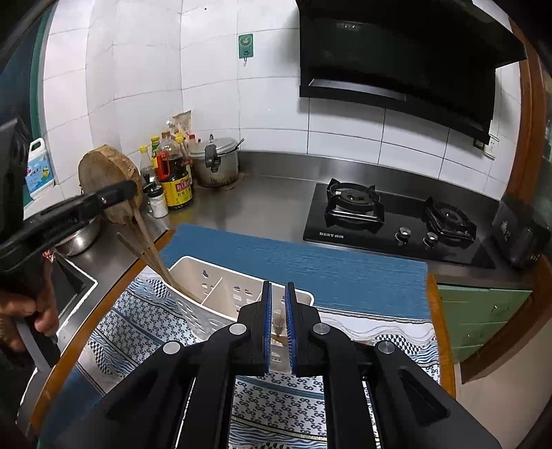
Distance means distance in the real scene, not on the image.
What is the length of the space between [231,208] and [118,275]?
0.44 metres

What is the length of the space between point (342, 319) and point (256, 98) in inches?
36.06

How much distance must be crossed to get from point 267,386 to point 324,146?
0.90 meters

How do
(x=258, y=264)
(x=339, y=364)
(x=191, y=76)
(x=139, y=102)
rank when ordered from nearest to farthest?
(x=339, y=364), (x=258, y=264), (x=139, y=102), (x=191, y=76)

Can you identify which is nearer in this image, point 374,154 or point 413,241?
point 413,241

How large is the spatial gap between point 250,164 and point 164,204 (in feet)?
1.54

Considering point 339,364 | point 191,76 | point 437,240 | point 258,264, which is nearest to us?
point 339,364

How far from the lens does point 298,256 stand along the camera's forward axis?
487 millimetres

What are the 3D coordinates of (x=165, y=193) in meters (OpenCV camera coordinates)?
(-0.404, -0.153, 0.699)

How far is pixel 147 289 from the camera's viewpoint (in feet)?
1.35

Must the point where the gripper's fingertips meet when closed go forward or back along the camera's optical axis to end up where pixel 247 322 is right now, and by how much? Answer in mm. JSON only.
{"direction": "back", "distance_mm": 49}

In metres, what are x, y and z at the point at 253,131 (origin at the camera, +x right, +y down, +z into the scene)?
(-0.102, -0.486, 0.912)

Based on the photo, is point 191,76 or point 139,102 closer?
point 139,102

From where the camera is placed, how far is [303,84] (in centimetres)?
68.3

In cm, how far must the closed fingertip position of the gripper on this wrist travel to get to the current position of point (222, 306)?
19.7

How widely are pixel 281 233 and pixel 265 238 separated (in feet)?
0.32

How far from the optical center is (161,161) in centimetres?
64.8

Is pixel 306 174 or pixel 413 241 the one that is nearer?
pixel 413 241

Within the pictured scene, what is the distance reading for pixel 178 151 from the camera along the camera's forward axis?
0.68m

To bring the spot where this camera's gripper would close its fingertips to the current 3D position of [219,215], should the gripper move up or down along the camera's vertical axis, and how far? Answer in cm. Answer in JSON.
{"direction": "up", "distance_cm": 10.5}

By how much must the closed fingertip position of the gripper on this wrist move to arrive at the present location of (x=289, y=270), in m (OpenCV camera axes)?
(0.029, 0.041, 0.330)

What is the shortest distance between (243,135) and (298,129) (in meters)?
0.27

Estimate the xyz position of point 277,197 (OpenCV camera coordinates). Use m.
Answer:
(0.008, -0.143, 0.808)

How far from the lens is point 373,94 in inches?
24.79

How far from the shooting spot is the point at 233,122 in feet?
2.98

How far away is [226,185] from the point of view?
901 millimetres

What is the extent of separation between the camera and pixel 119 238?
0.702ft
